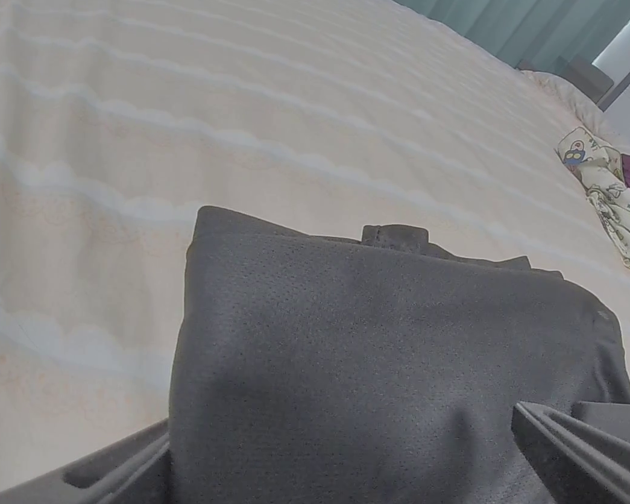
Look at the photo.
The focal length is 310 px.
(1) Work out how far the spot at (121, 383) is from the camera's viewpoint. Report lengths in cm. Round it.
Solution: Approx. 10 centimetres.
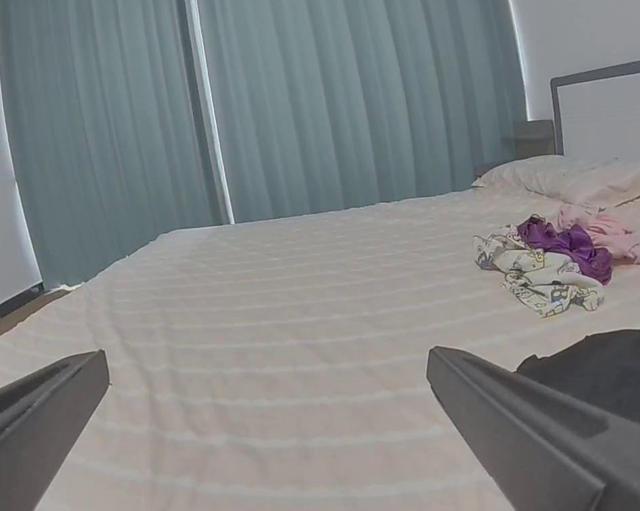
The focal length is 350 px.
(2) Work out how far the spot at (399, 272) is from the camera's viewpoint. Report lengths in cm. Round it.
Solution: Approx. 86 centimetres.
